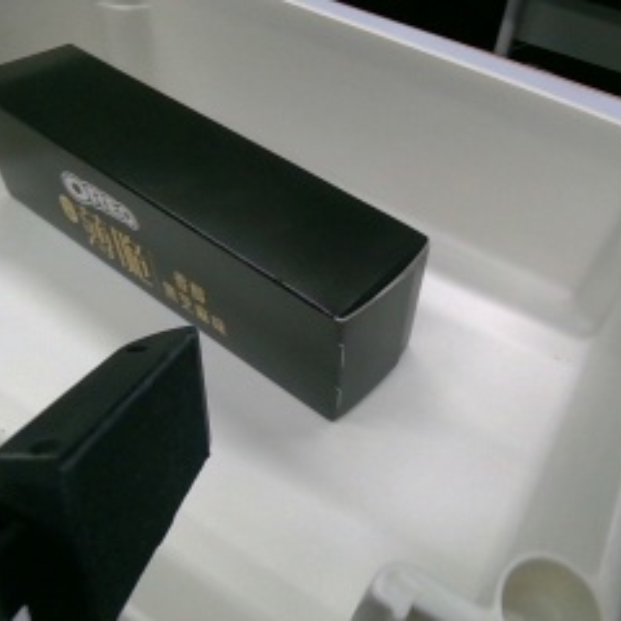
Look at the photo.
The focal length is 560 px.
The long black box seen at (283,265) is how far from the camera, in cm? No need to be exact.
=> The camera is 17 centimeters from the long black box seen at (283,265).
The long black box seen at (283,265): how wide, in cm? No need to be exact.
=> I'd put it at 7 centimeters.
